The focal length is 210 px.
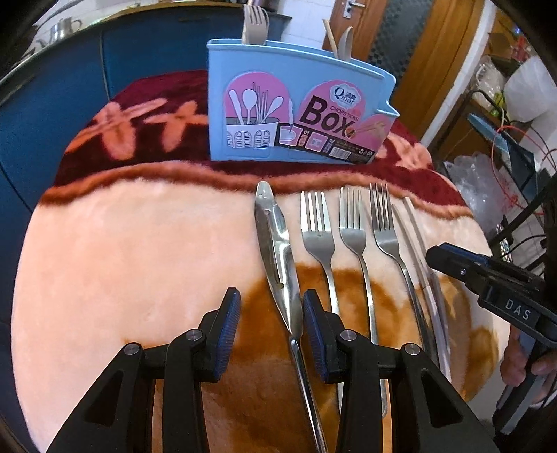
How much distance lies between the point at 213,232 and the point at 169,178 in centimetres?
6.9

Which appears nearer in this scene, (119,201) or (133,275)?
(133,275)

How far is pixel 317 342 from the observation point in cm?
7.9

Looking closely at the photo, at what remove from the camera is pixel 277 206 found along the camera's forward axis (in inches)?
6.20

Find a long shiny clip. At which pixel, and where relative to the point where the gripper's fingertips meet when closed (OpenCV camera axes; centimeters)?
(274, 236), offset (0.1, -3.6, 1.1)

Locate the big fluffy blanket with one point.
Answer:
(139,261)

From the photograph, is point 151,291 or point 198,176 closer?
point 151,291

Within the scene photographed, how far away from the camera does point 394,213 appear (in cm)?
18.7

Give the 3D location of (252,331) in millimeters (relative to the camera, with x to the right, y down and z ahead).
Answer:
(-12, 53, 115)

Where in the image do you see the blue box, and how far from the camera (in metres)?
[222, 62], 0.110 metres

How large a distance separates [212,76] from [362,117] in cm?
13.4

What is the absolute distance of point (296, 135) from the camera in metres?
0.173

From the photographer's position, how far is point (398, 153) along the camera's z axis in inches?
10.89

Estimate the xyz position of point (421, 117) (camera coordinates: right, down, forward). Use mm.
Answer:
(982, -805, 1016)

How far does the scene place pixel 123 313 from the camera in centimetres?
10.3

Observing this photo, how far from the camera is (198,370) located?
0.211 feet

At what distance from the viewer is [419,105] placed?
961 millimetres

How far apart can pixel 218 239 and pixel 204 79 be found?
343 millimetres

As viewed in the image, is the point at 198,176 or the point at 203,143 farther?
the point at 203,143

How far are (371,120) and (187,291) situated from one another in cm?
21.1
